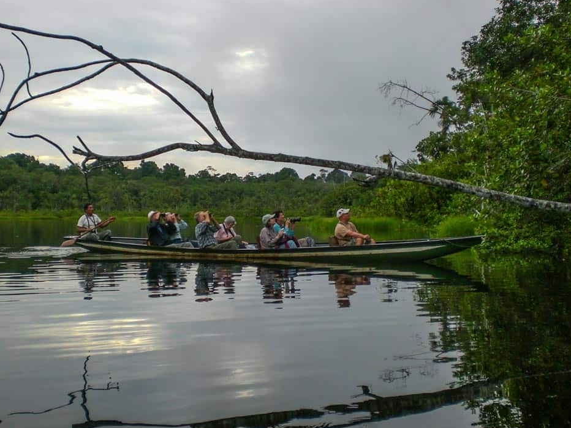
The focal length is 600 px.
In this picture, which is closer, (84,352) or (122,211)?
(84,352)

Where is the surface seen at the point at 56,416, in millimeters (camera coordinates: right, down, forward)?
(-1538, 1359, 4025)

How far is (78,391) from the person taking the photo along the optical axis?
4532 mm

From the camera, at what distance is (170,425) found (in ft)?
12.7

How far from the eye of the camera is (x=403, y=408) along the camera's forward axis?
4238mm

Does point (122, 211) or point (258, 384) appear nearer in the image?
point (258, 384)

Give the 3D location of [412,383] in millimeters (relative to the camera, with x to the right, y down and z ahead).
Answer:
(995, 1335, 4773)

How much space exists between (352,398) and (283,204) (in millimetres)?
69453

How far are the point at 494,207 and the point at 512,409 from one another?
688 centimetres

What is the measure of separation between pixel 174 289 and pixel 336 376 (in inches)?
240

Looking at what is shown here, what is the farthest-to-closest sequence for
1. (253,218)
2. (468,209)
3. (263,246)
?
1. (253,218)
2. (468,209)
3. (263,246)

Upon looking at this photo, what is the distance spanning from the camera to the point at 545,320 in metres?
7.20

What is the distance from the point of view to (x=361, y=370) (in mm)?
5160

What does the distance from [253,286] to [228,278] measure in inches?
58.0

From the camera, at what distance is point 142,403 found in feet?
14.0

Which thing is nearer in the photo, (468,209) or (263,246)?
(263,246)

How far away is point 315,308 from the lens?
8347mm

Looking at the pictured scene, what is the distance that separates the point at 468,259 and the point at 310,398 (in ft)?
44.3

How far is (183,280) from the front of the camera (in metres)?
12.1

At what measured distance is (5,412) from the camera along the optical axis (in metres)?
4.07

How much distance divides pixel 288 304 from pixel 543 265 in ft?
24.3

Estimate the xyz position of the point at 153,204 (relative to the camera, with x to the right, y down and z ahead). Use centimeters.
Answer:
(-1701, -118, 7726)

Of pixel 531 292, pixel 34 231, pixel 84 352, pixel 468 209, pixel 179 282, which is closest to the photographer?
pixel 84 352
